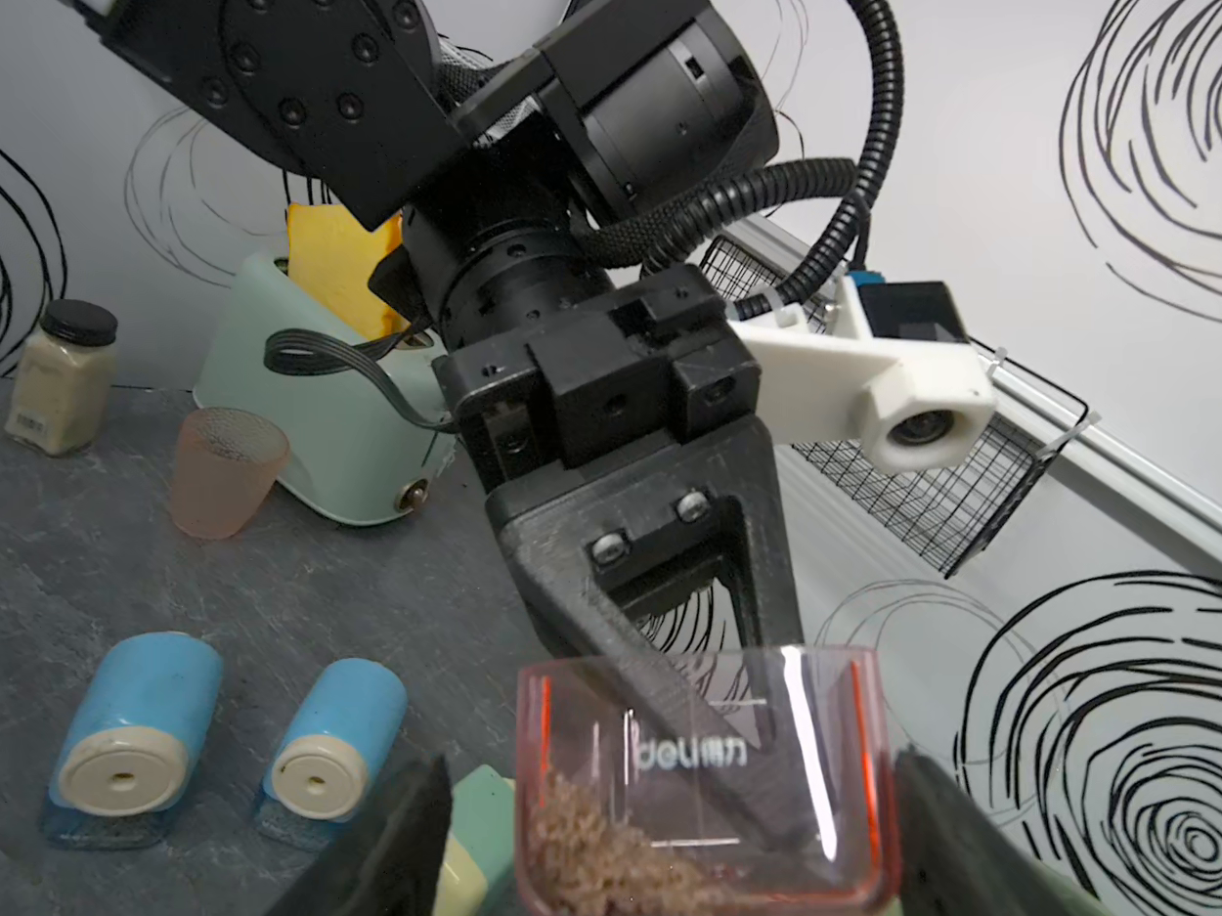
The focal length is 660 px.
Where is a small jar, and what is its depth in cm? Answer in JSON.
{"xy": [59, 378], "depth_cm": 48.3}
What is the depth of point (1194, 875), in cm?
46.9
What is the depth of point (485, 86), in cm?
18.5
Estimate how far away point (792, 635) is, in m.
0.14
